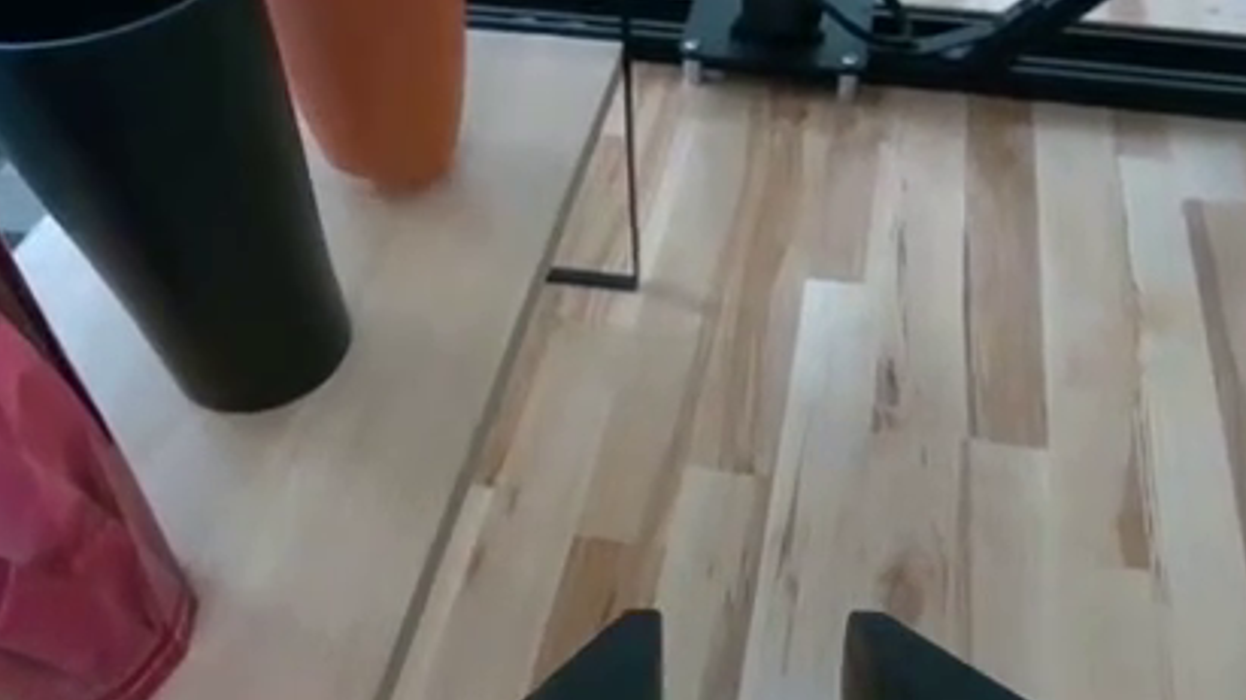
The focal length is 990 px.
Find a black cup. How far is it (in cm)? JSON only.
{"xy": [104, 43], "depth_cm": 21.0}
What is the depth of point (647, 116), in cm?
66.4
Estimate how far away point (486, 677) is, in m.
0.421
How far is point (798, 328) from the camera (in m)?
0.545
